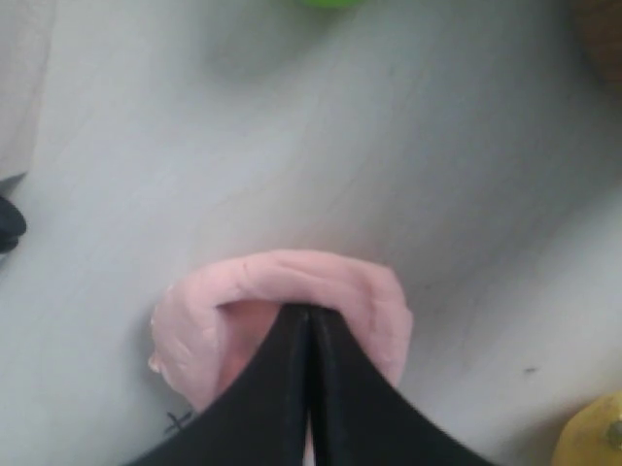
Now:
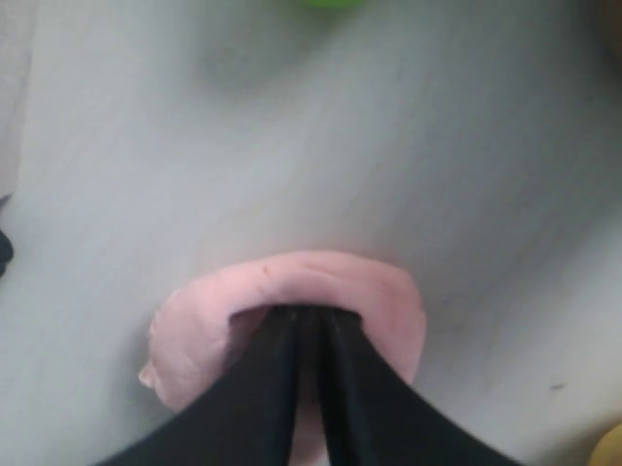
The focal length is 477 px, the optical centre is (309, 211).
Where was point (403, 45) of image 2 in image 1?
[393, 49]
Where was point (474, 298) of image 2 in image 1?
[453, 286]
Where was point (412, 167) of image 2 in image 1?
[399, 162]
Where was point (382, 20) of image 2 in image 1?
[374, 26]
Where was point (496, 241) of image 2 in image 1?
[474, 232]
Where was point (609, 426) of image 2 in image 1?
[577, 410]
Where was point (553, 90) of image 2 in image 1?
[528, 95]
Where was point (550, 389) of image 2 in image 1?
[522, 373]
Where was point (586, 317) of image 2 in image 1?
[556, 306]
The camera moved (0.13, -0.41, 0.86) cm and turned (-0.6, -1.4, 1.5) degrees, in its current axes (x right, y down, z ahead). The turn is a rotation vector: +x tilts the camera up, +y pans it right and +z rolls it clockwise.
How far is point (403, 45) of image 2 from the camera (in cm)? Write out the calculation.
Match in image 1: (393, 49)
Lens distortion: small
Corrected for the turn = (393, 49) rotated by (0.6, 1.4, -1.5) degrees = (401, 40)
Disparity in y = 40 - 45 = -5 px, too small to triangulate
Depth by eye ≈ 10.6 cm
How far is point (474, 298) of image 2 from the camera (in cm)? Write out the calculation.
Match in image 1: (453, 286)
Lens distortion: small
Corrected for the turn = (453, 286) rotated by (0.6, 1.4, -1.5) degrees = (467, 277)
Disparity in y = 277 - 298 = -21 px
Pixels from centre = 277 - 211 = 66 px
Depth = (focal length × move down - pixels from centre × move ahead) / disparity = (477 × (-0.41) - 66 × 0.86) / (-21) = (-195.57 - 56.76) / (-21) = -252.33 / (-21) = 12.0 cm
